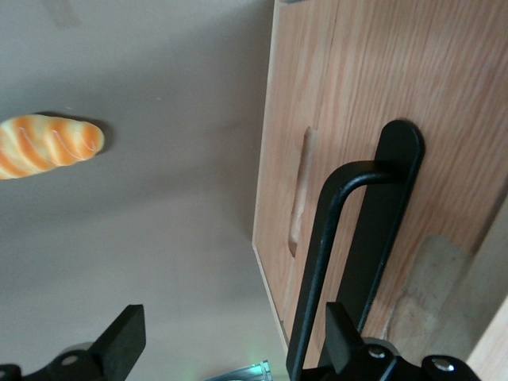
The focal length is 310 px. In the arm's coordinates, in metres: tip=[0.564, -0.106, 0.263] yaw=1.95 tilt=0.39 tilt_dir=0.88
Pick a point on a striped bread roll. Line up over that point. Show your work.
Striped bread roll: at (37, 143)
Spot straight below the gripper: (204, 138)
Offset right in the image ~ -0.172 m
Offset up in the image ~ 0.020 m
Image right, in the arm's axes = (cos(yaw), sin(yaw)) = (cos(1.95), sin(1.95)) = (-0.370, 0.929)
Image up, in the arm's axes = (-sin(yaw), cos(yaw)) = (-0.929, -0.370)
Move = offset right * image right + offset up * image up = -0.172 * (-0.370, 0.929) + 0.020 * (-0.929, -0.370) = (0.045, -0.167) m
New position = tip + move = (0.564, -0.106) + (0.045, -0.167) = (0.609, -0.273) m
Distance to move = sqrt(0.045**2 + (-0.167)**2) = 0.173 m
Already lined up (within 0.02 m)? 0.173 >= 0.02, so no
